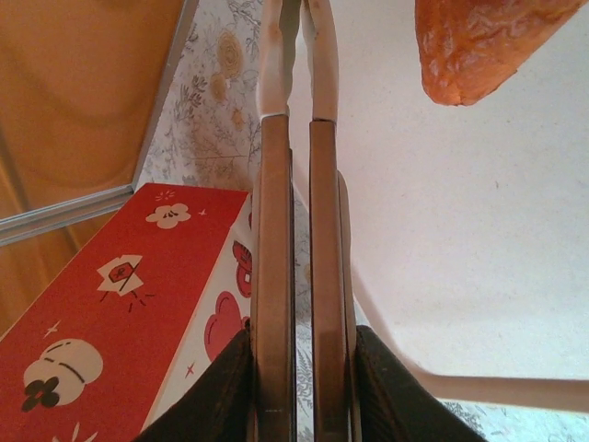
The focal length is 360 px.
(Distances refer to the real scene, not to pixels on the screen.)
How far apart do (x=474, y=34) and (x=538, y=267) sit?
0.117 metres

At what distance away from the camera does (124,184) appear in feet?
2.488

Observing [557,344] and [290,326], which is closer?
[290,326]

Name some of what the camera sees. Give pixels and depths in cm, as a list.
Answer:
- tray [460, 231]: 20.3 cm

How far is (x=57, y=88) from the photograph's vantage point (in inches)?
16.21

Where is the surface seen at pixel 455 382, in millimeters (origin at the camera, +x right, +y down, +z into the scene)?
(109, 108, 243)

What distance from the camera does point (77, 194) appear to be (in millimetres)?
696

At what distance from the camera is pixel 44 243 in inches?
27.28

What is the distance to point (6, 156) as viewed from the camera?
483mm

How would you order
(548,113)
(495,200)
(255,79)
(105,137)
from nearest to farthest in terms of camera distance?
(548,113) < (495,200) < (255,79) < (105,137)

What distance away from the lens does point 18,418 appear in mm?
176

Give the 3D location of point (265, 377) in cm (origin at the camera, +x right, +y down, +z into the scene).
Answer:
(-0.6, 3.2, 7.5)

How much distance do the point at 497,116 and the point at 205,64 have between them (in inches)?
10.96

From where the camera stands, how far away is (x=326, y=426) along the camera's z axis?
0.074m

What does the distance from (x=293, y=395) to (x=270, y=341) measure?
0.040 feet

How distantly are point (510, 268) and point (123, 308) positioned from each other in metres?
0.230

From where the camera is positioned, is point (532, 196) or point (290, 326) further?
point (532, 196)

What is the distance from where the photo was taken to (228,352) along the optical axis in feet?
0.252
